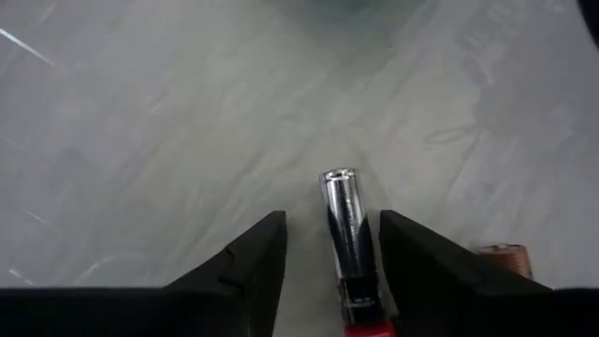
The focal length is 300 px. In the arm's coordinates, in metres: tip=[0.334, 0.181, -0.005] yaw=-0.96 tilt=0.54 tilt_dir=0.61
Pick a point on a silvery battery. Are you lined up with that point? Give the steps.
Silvery battery: at (345, 229)
Where the gripper would land: (329, 223)
Gap right in the picture ~ 0.003 m
Gap up in the picture ~ -0.002 m
Picture right, in the arm's axes = (cos(yaw), sin(yaw)) = (cos(-0.96), sin(-0.96)) = (0.574, -0.819)
Picture up, in the arm's axes = (-sin(yaw), cos(yaw)) = (0.819, 0.574)
Move = gap right * picture right + gap up * picture up = 0.003 * (0.574, -0.819) + (-0.002) * (0.819, 0.574) = (0.000, -0.004) m
Goal = tip + move = (0.334, 0.181) + (0.000, -0.004) = (0.334, 0.177) m
Length of the move = sqrt(0.000**2 + (-0.004)**2) = 0.004 m
Lined up (within 0.02 m)? 0.004 < 0.02, so yes
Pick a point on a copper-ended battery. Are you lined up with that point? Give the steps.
Copper-ended battery: at (501, 255)
Where the gripper would land: (329, 223)
Gap right in the picture ~ 0.051 m
Gap up in the picture ~ -0.010 m
Picture right, in the arm's axes = (cos(yaw), sin(yaw)) = (cos(-0.96), sin(-0.96)) = (0.574, -0.819)
Picture up, in the arm's axes = (-sin(yaw), cos(yaw)) = (0.819, 0.574)
Move = gap right * picture right + gap up * picture up = 0.051 * (0.574, -0.819) + (-0.010) * (0.819, 0.574) = (0.021, -0.048) m
Goal = tip + move = (0.334, 0.181) + (0.021, -0.048) = (0.355, 0.133) m
Length of the move = sqrt(0.021**2 + (-0.048)**2) = 0.052 m
Lined up (within 0.02 m)? 0.052 >= 0.02, so no
